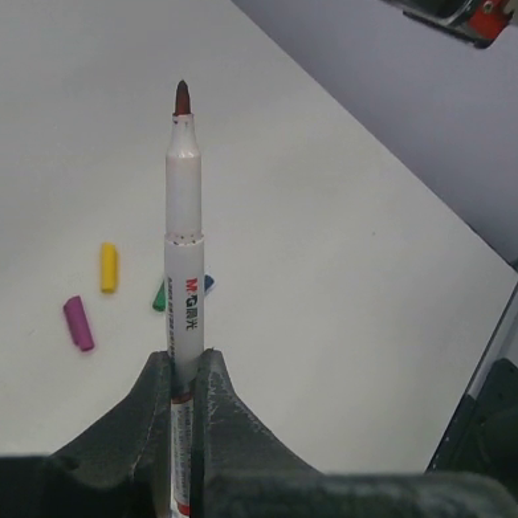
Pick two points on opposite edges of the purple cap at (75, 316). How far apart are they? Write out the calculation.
Physical size: about 4.2 cm
Edges: (70, 298), (86, 350)
Apparent size = sqrt((86 - 70)^2 + (350 - 298)^2) = 54 px
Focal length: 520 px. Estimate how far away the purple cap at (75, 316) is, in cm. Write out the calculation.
Distance = focal length * physical size / apparent size = 520 * 4.2 / 54 = 40.4 cm
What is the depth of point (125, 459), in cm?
7.7
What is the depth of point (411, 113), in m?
0.657
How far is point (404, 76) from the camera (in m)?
0.638
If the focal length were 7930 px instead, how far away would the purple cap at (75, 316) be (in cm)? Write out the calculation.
Distance = focal length * physical size / apparent size = 7930 * 4.2 / 54 = 616.8 cm
